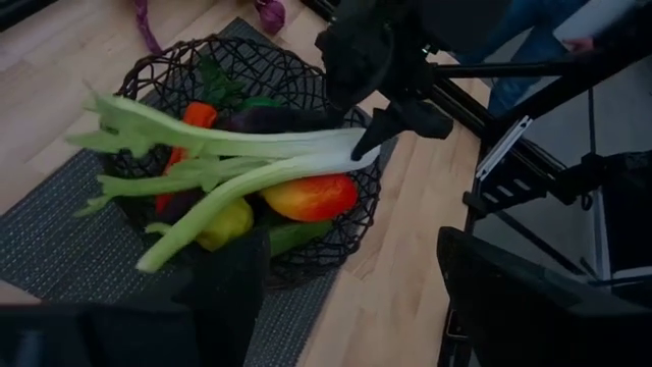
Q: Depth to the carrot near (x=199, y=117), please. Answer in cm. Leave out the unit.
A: 39
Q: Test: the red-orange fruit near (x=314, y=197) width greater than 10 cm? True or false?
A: false
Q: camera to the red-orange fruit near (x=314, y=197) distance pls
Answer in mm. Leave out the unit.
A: 370
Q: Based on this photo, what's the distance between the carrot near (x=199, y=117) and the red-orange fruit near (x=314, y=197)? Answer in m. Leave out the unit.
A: 0.17
